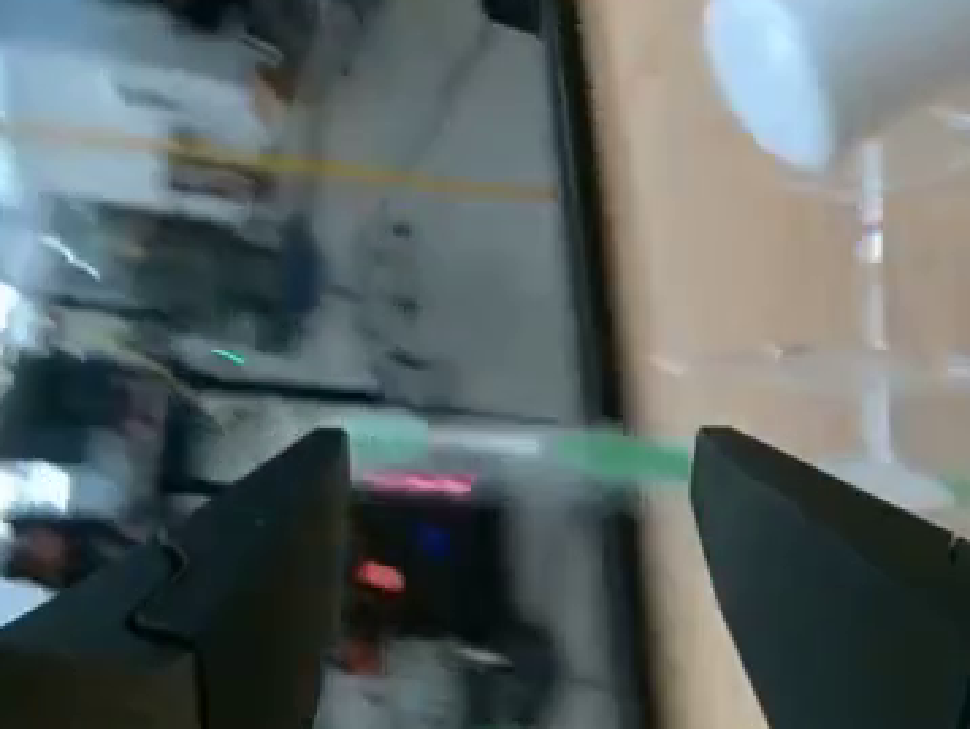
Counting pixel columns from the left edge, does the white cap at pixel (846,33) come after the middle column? yes
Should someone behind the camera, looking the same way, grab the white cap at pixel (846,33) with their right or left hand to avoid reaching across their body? right
